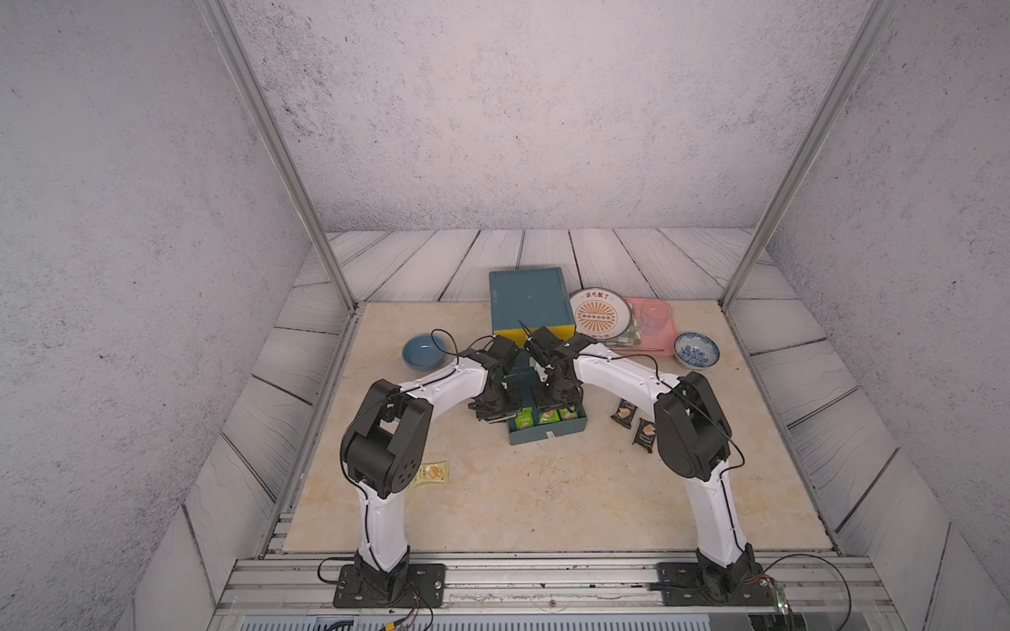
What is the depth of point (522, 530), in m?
0.818
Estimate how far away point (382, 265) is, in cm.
116.8
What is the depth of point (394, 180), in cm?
97.4
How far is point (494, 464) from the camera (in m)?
0.908
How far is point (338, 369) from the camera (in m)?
1.104
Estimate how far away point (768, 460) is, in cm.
91.7
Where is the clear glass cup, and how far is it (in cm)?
(655, 314), 114.5 cm
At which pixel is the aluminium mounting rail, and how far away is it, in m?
(477, 585), 0.761 m
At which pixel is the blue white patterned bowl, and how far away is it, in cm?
(689, 348), 110.0 cm
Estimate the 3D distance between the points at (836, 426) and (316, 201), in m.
1.320
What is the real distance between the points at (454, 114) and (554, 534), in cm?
91.2
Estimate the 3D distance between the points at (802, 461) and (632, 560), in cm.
49.9
